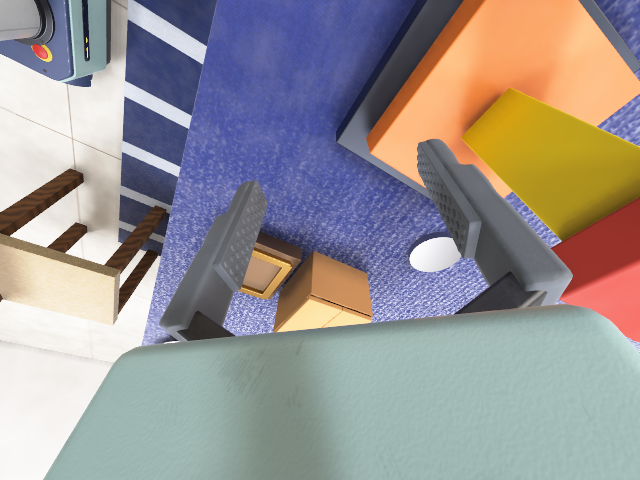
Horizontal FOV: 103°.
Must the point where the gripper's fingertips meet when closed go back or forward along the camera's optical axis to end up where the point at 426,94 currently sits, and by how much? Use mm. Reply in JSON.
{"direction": "forward", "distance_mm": 96}

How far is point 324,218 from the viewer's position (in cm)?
43.5

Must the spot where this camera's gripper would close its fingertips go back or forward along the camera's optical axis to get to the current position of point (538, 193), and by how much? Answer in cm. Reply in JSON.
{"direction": "forward", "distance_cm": 2.6}

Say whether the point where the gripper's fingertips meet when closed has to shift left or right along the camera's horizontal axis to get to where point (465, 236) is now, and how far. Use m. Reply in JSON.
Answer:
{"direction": "right", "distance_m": 0.037}

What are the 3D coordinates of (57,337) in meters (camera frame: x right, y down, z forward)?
(-2.576, 0.957, 2.479)

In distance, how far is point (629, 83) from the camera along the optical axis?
0.217m

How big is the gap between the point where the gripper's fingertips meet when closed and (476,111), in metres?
0.193

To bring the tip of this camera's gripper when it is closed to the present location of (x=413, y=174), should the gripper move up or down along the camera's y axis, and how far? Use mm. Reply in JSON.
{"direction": "up", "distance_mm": 40}

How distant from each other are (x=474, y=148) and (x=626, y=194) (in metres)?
0.115

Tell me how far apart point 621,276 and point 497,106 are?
0.566 feet

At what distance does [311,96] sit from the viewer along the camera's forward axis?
1.008 feet

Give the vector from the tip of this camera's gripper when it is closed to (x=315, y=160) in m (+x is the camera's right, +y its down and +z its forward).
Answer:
(-0.015, -0.081, 0.233)

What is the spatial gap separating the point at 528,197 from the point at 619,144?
0.143 feet

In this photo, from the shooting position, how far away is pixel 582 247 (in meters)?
0.115

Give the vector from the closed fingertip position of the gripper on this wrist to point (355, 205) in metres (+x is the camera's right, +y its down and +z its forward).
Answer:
(0.050, -0.023, 0.284)

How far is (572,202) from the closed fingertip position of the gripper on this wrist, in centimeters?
13.2

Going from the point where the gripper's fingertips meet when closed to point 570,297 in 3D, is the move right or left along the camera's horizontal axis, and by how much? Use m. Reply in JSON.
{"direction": "right", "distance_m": 0.105}

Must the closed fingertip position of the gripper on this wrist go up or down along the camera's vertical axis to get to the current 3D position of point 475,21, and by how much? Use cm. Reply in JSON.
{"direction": "up", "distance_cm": 13.3}

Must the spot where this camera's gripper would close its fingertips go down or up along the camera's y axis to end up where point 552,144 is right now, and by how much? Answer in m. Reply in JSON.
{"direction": "up", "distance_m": 0.028}

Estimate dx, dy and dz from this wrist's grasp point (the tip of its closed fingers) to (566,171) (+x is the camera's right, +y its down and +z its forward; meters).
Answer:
(0.136, -0.007, 0.017)
